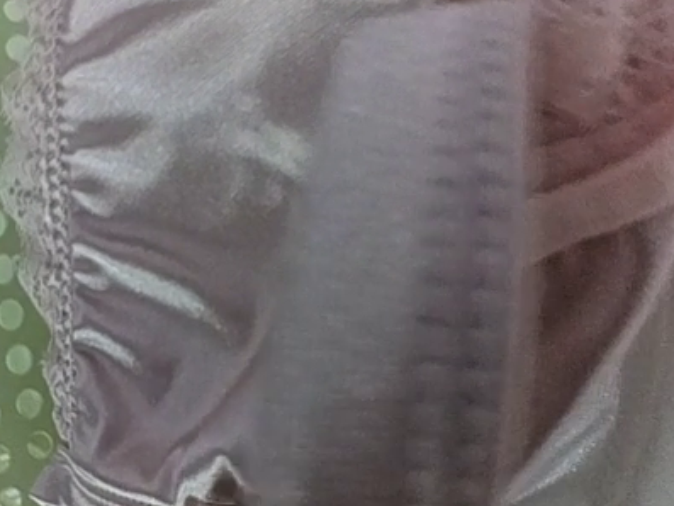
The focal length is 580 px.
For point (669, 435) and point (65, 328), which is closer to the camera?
point (669, 435)

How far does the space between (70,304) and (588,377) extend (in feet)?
0.380

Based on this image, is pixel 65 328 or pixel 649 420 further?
pixel 65 328

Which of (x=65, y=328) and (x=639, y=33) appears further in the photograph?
(x=65, y=328)

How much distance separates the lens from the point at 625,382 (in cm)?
9.8

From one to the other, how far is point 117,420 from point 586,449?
3.97 inches

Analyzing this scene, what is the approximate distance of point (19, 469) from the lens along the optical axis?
0.521 ft

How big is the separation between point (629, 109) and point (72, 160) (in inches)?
4.76

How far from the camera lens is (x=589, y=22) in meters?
0.094

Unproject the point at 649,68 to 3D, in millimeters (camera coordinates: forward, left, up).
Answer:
(90, -56, 32)

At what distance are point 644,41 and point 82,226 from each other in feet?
0.411

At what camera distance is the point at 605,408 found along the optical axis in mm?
99

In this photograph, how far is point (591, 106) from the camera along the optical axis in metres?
0.096

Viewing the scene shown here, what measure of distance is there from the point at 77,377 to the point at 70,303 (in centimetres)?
1.8

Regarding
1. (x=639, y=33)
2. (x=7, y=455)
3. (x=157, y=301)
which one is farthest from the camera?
(x=7, y=455)

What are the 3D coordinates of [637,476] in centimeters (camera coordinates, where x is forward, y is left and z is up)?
(9.7, -5.9, -4.2)

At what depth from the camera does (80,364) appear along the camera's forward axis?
12.9cm

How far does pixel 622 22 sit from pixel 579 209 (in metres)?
0.035

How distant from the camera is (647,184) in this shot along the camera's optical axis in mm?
93

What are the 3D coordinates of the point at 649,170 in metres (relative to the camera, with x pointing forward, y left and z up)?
(0.092, -0.055, 0.014)

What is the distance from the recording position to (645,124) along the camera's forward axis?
9.2 centimetres

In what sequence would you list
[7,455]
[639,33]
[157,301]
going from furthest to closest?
[7,455] → [157,301] → [639,33]

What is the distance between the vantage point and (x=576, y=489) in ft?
0.329
